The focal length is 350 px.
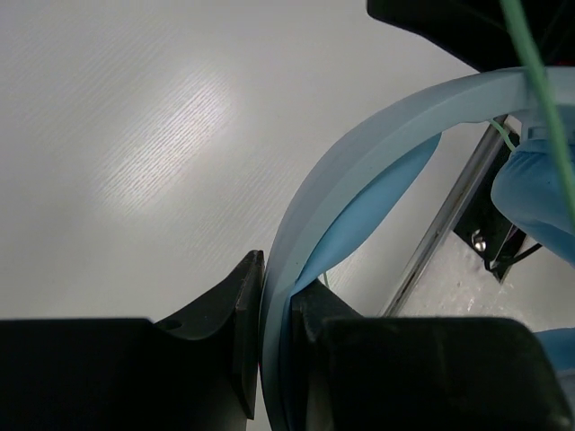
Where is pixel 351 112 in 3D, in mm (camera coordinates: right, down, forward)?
(79, -138, 448)

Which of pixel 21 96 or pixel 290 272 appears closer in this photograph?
pixel 290 272

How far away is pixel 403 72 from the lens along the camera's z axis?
483 millimetres

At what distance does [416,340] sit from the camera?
32 millimetres

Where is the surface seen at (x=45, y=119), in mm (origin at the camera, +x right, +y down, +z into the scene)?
(-238, -98, 338)

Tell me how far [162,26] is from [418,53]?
0.343 meters

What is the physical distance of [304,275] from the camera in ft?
0.332

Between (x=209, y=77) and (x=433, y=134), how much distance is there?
0.357m

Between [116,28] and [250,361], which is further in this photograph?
[116,28]

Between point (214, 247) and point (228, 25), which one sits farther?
point (228, 25)

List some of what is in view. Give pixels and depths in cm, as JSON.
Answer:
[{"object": "headband", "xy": [359, 135], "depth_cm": 10.0}]

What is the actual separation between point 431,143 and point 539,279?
0.526m

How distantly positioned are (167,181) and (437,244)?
340mm

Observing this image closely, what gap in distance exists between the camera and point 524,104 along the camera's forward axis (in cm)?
9.4

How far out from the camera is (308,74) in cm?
43.5

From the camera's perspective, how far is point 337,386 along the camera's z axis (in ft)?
0.106

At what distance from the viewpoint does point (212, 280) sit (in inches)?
14.44

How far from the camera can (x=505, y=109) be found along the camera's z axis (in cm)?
9.3
